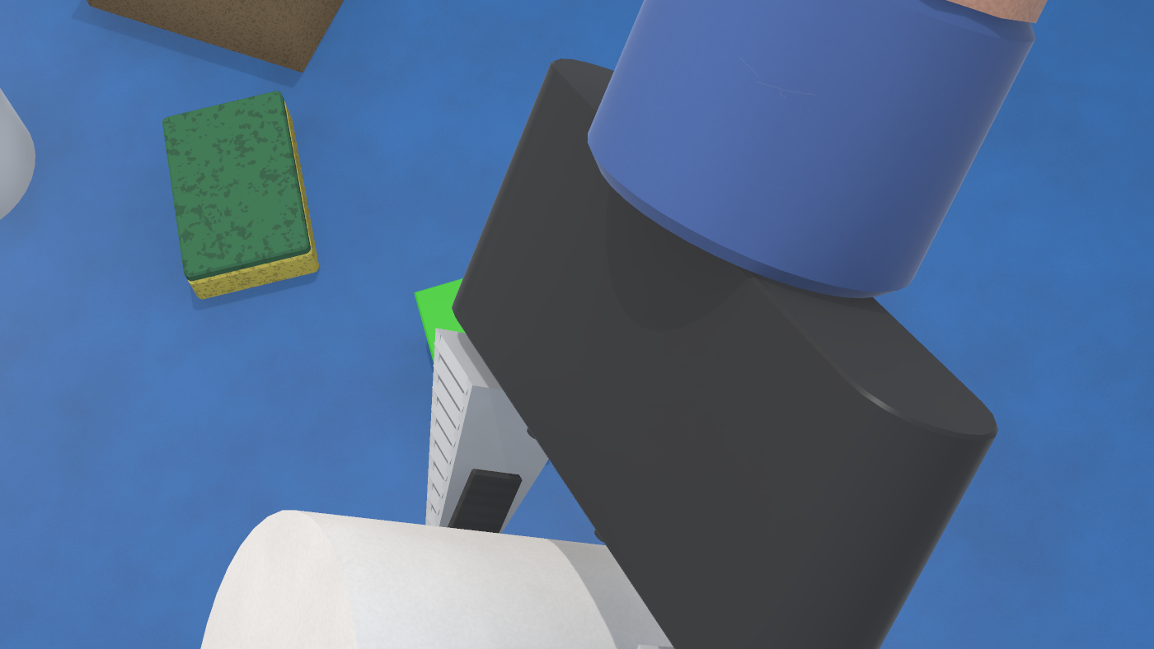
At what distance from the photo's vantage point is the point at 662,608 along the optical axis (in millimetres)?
307

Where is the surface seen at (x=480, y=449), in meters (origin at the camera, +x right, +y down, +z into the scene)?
(-0.020, 0.026, 0.387)

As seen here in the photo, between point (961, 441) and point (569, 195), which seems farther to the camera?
point (569, 195)

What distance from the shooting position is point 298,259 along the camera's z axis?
2.723 feet

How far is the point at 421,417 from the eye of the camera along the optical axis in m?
0.808

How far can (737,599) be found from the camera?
29.0 centimetres

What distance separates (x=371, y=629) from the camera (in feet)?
1.051

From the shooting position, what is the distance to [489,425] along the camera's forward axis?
385 millimetres

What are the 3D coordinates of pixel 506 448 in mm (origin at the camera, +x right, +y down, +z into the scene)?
(-15, 26, 390)

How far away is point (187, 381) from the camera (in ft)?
2.710

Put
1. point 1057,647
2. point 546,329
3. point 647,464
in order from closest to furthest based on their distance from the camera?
point 647,464 → point 546,329 → point 1057,647

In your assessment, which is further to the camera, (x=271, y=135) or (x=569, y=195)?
(x=271, y=135)

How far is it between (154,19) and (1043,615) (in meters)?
0.508

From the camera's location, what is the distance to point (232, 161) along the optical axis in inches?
33.35

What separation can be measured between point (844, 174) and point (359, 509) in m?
0.527

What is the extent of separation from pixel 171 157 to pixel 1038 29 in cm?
41.2

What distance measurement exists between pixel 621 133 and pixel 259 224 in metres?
0.545
